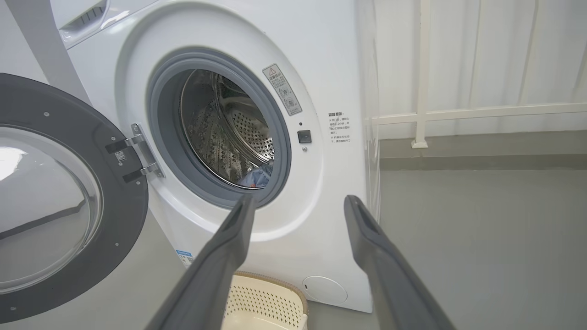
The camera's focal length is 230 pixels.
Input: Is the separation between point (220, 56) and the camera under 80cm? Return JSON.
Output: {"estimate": true}
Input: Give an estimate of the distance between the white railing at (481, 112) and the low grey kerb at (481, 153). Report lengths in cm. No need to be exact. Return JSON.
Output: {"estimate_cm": 17}
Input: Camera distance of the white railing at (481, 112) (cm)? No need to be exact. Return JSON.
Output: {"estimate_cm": 90}
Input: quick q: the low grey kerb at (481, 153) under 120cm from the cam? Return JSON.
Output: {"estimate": true}
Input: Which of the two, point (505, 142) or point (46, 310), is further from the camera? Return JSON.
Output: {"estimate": "point (505, 142)"}
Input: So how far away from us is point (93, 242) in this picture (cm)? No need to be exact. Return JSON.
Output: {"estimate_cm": 45}
